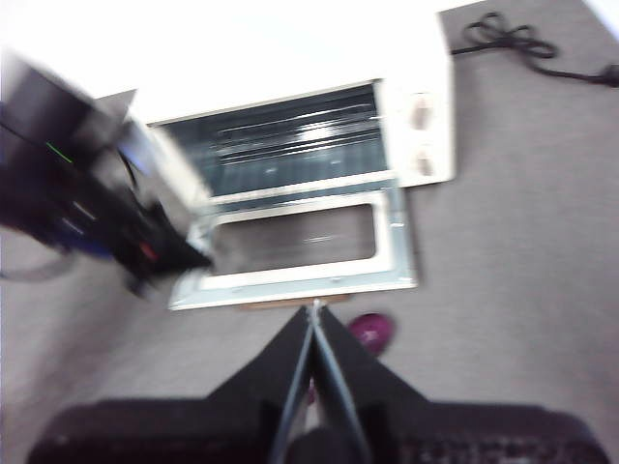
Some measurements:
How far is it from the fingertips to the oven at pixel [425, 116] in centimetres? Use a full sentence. The gap from the gripper tips to the oven at pixel [425, 116] is around 38.7 centimetres.
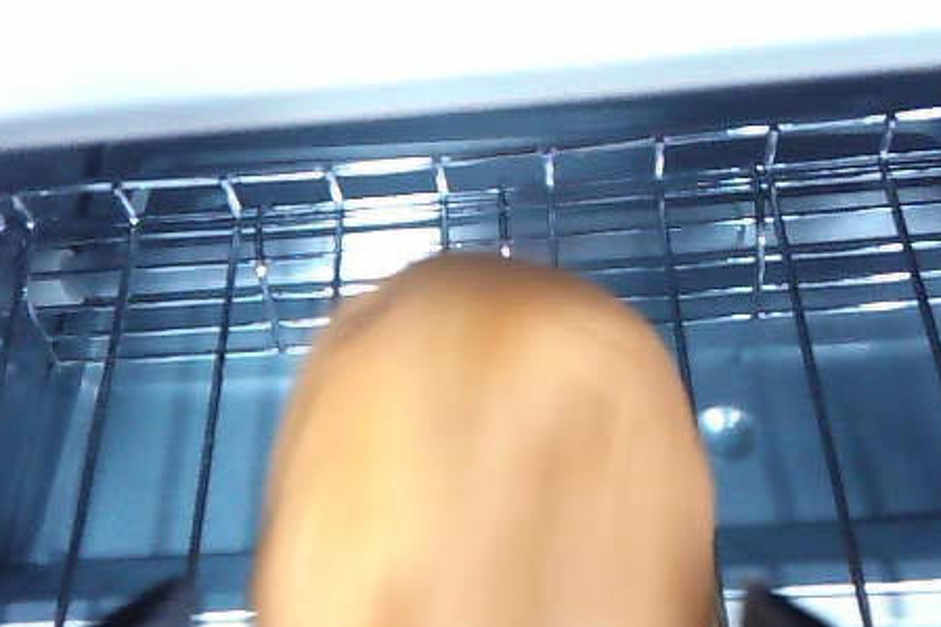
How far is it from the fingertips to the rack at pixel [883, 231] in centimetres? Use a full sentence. The gap from the gripper tips to the rack is around 17.5 centimetres.
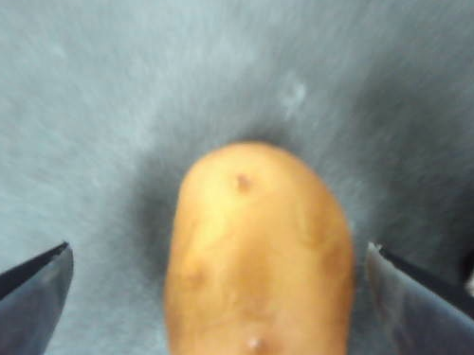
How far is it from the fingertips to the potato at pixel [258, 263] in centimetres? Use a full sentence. The gap from the gripper tips to the potato at pixel [258, 263] is around 1.3 centimetres.
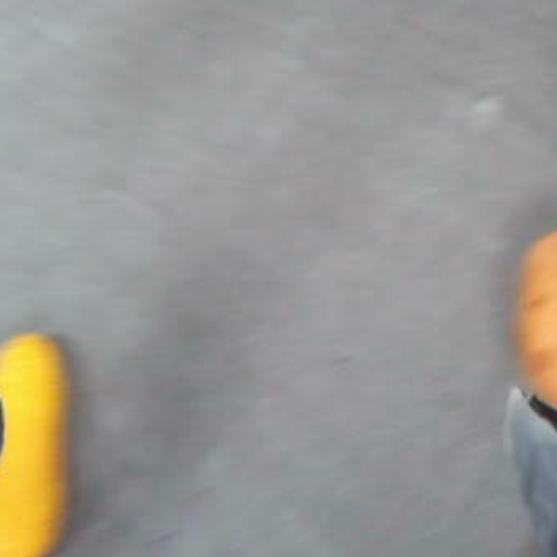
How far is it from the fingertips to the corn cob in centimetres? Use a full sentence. The gap from the gripper tips to the corn cob is around 31.7 centimetres.
